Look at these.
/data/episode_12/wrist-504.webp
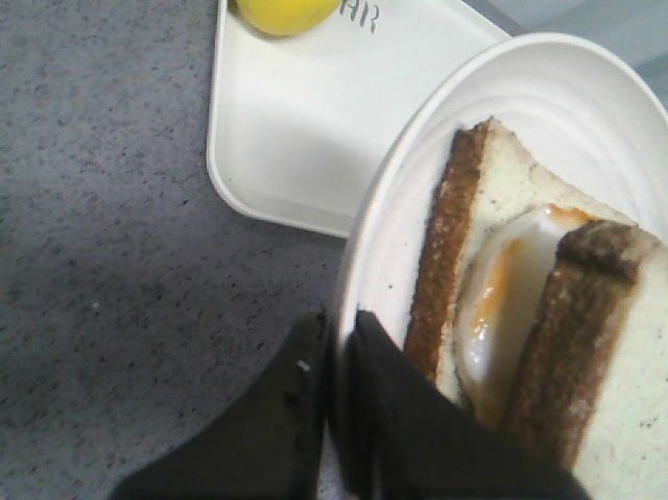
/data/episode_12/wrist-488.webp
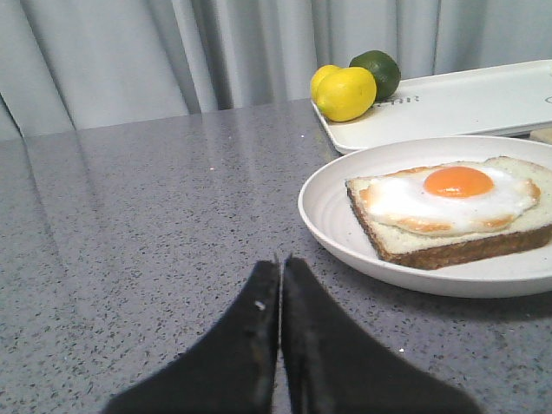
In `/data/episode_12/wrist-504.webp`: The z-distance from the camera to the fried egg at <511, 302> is 137 millimeters.
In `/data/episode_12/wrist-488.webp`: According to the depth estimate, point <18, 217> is 409 millimeters from the camera.
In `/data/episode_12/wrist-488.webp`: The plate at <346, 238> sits 284 millimeters from the camera.
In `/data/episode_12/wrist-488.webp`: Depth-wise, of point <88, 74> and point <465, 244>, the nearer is point <465, 244>.
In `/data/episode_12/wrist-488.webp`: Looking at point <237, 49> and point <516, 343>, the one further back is point <237, 49>.
